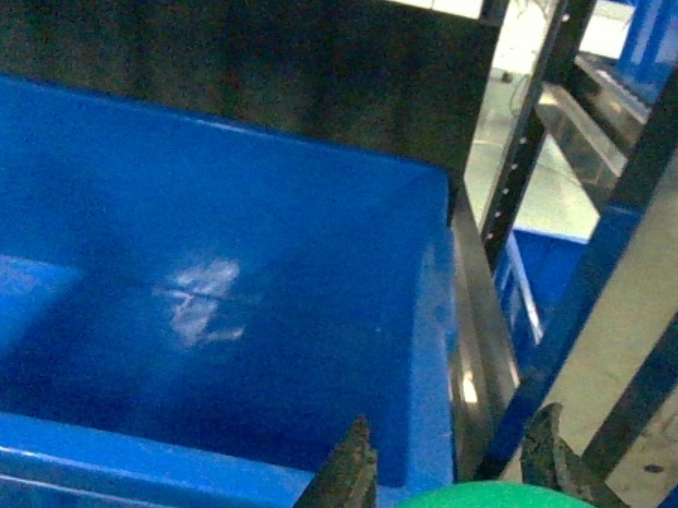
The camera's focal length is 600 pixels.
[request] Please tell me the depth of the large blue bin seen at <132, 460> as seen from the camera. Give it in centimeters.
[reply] 19.9 cm
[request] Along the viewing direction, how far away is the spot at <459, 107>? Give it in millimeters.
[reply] 473 mm
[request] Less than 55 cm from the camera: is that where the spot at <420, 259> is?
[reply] yep
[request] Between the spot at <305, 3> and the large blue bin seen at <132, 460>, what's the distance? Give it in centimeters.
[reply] 36.6 cm
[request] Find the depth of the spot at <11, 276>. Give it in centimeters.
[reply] 55.4 cm
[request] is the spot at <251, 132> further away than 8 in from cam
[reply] yep
